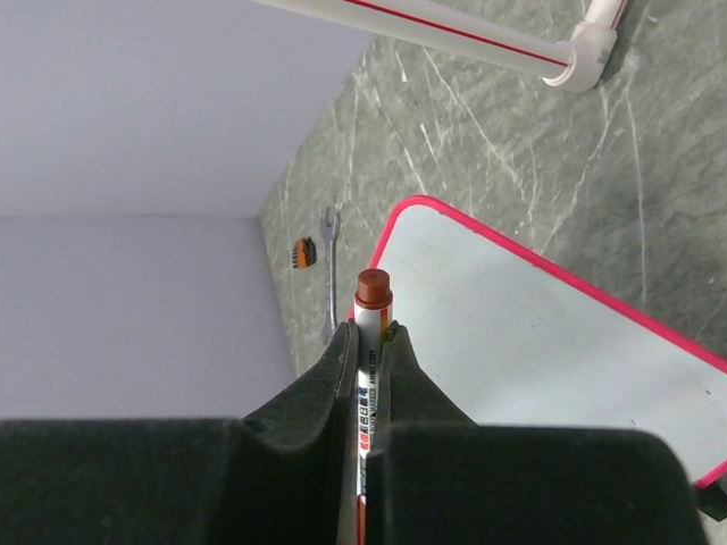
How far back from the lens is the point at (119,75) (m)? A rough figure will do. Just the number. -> 0.63
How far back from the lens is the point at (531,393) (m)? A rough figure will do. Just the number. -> 0.35
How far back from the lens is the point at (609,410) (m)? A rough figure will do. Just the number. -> 0.33
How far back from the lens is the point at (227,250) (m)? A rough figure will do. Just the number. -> 1.01
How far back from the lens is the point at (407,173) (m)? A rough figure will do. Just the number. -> 0.62
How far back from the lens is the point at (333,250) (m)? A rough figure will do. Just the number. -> 0.78
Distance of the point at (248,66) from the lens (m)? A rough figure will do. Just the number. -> 0.66
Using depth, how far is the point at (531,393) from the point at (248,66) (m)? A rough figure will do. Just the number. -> 0.55
